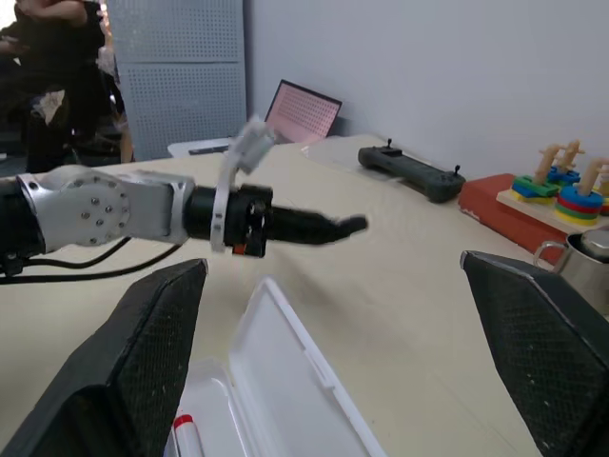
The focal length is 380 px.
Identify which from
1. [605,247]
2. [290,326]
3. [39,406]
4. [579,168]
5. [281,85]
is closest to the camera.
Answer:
[39,406]

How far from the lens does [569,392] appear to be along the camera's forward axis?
63 millimetres

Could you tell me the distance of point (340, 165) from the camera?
2.465 ft

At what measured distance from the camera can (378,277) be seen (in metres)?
0.452

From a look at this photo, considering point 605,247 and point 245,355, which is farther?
point 605,247

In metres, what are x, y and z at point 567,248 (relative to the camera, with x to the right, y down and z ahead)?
(0.309, 0.023, 0.427)

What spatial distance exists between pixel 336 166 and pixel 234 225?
1.538 ft

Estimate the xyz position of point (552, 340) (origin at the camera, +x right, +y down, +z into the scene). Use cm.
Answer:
(4.6, 2.0, 6.7)

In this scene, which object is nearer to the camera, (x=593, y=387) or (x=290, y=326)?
(x=593, y=387)

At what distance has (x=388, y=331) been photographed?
0.378 metres

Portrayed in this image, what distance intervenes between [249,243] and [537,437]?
27.0cm

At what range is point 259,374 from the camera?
10.90 inches

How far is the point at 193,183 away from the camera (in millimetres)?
325

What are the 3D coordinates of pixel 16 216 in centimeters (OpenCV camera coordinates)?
(-19.2, -0.8, 25.1)

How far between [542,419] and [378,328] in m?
0.319

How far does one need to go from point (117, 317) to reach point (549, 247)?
0.555m

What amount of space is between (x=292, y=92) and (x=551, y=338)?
48.69 inches

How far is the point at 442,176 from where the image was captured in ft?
2.158

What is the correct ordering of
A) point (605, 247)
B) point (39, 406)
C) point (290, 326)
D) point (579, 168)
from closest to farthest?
point (39, 406) → point (290, 326) → point (605, 247) → point (579, 168)

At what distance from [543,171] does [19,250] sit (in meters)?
0.612

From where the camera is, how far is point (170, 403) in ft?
0.250

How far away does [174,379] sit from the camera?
78 millimetres
